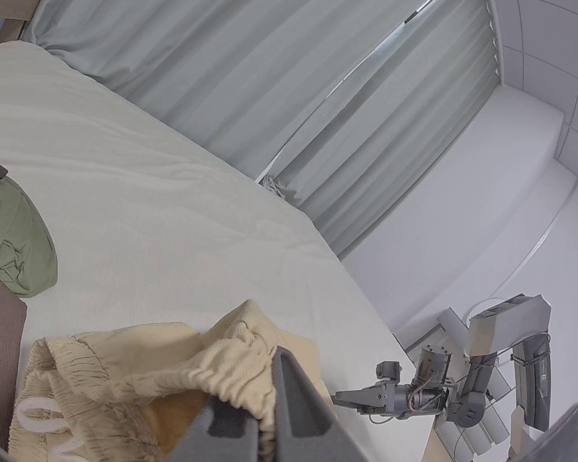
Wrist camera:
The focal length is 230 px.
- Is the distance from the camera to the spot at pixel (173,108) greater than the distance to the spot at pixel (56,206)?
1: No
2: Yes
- 2: Yes
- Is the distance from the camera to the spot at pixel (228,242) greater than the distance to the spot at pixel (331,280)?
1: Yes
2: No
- 2: No
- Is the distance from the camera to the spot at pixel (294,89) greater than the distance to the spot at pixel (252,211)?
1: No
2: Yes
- 2: Yes
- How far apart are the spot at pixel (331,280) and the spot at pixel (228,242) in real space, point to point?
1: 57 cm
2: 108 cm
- 1: 57 cm
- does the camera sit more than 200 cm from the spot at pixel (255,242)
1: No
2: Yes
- 1: No
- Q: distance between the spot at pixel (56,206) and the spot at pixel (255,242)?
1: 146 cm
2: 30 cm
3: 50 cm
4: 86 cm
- 3: 50 cm
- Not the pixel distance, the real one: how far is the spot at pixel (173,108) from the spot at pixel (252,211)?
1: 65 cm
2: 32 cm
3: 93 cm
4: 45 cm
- 1: 65 cm
